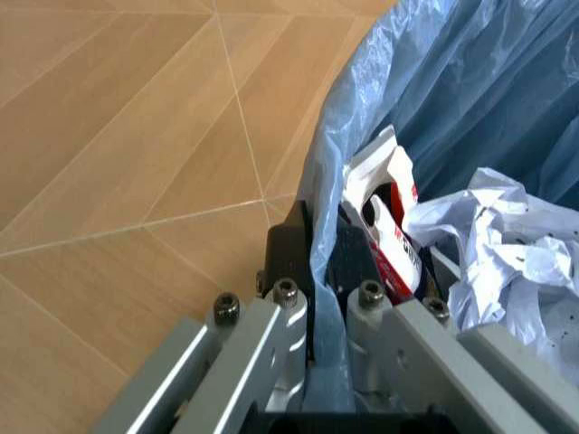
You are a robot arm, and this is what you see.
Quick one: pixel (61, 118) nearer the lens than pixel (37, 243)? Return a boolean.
False
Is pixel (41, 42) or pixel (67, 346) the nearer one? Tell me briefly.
Pixel (67, 346) is closest.
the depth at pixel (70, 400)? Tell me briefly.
That's 36.9 centimeters.
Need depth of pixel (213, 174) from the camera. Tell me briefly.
53.9 centimeters or so.
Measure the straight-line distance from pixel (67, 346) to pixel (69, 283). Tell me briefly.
Around 6.8 centimeters, point to point.
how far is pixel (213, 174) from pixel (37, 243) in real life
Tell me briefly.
~27.2 centimeters
